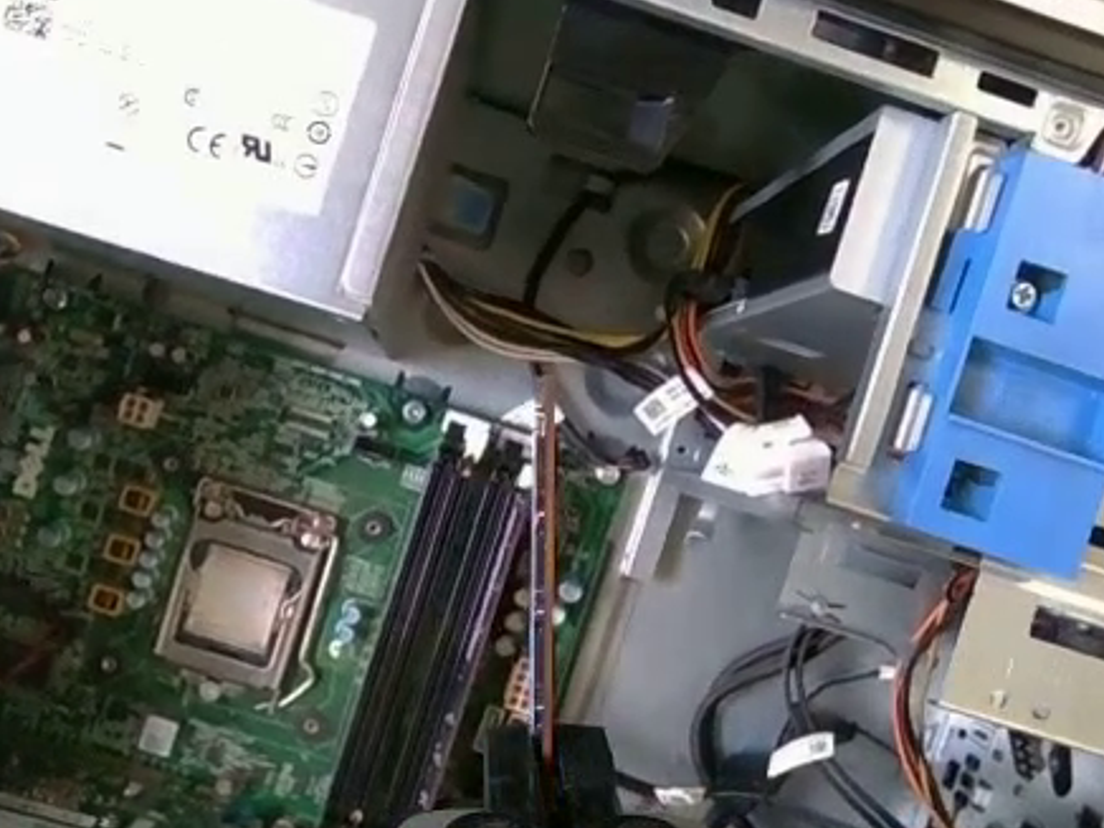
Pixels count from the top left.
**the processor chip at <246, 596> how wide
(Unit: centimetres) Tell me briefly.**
Around 5.0 cm across.

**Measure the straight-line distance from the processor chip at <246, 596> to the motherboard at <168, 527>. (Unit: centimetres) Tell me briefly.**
Around 3.7 cm.

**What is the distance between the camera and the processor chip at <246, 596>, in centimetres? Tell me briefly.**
35.2 cm from the camera.

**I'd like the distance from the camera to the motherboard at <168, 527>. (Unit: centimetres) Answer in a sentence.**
It's 35.3 cm away.

